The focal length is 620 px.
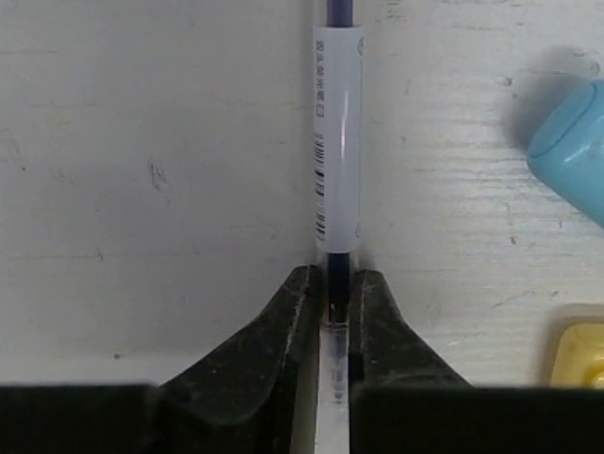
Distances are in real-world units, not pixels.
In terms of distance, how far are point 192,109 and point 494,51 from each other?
65mm

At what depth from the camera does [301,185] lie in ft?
0.46

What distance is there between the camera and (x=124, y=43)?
5.16 inches

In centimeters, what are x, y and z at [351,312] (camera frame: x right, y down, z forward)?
(1.0, 1.6, 11.7)

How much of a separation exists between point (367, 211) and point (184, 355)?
0.202 feet

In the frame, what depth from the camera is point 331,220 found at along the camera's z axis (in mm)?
138

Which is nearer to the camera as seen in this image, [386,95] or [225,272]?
[386,95]

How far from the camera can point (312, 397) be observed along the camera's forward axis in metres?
0.10

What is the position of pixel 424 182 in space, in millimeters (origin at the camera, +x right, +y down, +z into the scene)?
(28, -10, 138)

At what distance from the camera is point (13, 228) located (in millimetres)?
151

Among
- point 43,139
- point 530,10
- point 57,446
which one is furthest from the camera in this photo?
point 43,139

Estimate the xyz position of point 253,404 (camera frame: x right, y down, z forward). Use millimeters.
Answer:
(-5, 20, 72)

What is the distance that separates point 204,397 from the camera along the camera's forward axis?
0.247ft

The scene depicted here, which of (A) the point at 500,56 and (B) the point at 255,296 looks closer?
(A) the point at 500,56

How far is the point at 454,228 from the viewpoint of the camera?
142 mm

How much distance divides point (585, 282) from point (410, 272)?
4.3 cm

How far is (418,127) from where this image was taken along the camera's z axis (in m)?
0.13

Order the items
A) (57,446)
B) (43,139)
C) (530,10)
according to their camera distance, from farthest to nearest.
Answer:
(43,139) > (530,10) > (57,446)

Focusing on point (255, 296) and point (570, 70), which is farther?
point (255, 296)

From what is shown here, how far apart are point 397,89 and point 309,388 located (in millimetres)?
65

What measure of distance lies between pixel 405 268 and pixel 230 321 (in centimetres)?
4.6

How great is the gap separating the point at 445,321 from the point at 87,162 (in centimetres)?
9.2

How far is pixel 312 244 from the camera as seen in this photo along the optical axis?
0.481ft
